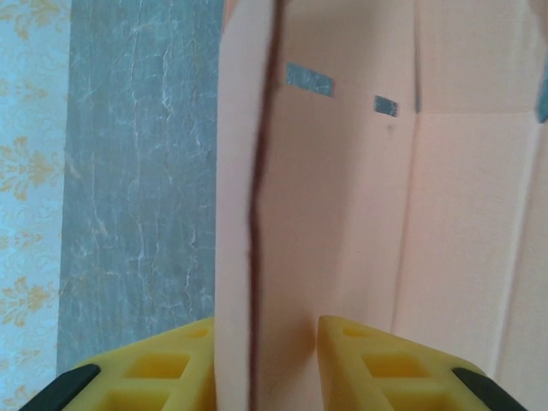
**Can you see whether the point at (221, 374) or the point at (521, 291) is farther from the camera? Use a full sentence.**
From the camera's viewpoint, the farther of the point at (221, 374) and the point at (521, 291) is the point at (521, 291).

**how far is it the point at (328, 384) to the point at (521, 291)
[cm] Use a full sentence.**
The 3D distance between the point at (328, 384) and the point at (521, 291) comes to 7 centimetres.

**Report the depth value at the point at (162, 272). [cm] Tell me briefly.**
The depth of the point at (162, 272) is 25 centimetres.

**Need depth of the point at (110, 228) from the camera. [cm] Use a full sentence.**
From where the picture was taken, the point at (110, 228) is about 29 centimetres away.

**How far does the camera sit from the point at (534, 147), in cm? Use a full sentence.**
Looking through the camera, the point at (534, 147) is about 10 centimetres away.

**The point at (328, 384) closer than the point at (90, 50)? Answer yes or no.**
Yes

